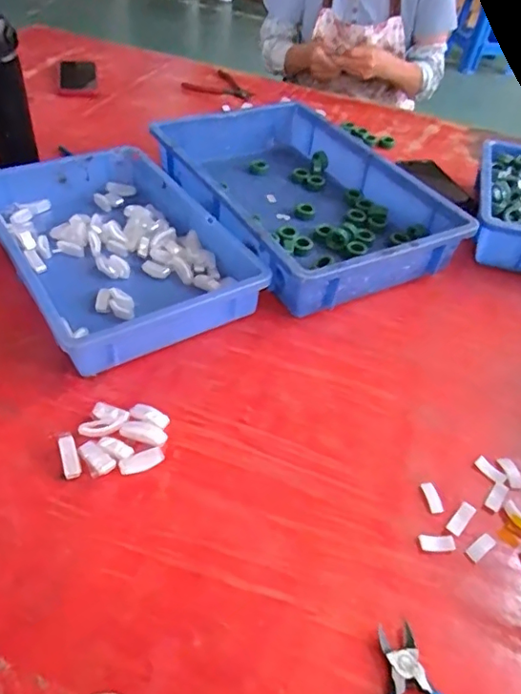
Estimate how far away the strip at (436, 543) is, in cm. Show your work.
Opposite edges: (418, 543), (455, 544)
Actual size ≈ 3.2 cm
Size in the image = √((455 − 418)² + (544 − 543)²) = 37 px
Focal length ≈ 550 px
Distance = focal length × actual size ÷ size in the image = 550 × 3.2 ÷ 37 = 47.6 cm
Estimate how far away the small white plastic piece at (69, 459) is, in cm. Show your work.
Opposite edges: (65, 434), (73, 479)
Actual size ≈ 4.2 cm
Size in the image = √((73 − 65)² + (479 − 434)²) = 46 px
Distance = focal length × actual size ÷ size in the image = 550 × 4.2 ÷ 46 = 50.2 cm
